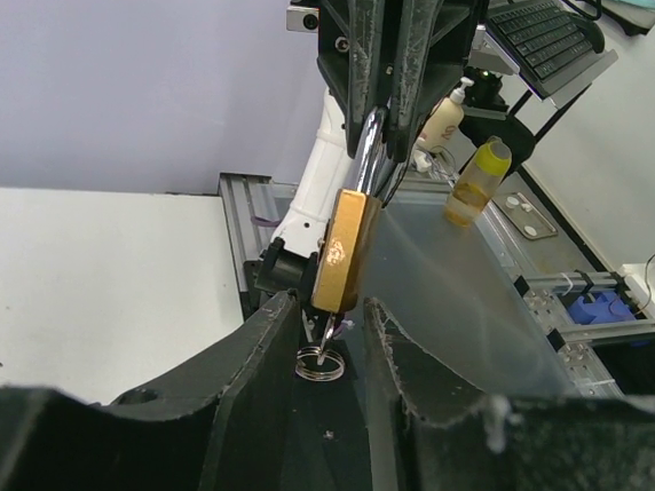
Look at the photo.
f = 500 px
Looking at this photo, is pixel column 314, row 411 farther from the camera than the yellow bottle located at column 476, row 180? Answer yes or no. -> no
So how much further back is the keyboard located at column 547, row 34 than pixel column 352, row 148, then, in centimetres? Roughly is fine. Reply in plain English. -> by 61 centimetres
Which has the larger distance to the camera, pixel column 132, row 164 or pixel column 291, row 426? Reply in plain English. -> Pixel column 132, row 164.
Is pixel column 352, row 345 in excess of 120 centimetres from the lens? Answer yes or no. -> no
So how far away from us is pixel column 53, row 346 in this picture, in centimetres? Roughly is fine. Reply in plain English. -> Approximately 59 centimetres.
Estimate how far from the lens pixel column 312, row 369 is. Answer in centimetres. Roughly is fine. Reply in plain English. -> It's roughly 66 centimetres from the lens.
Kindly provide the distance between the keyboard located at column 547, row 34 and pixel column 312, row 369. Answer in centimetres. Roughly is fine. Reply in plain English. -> Somewhere around 61 centimetres.
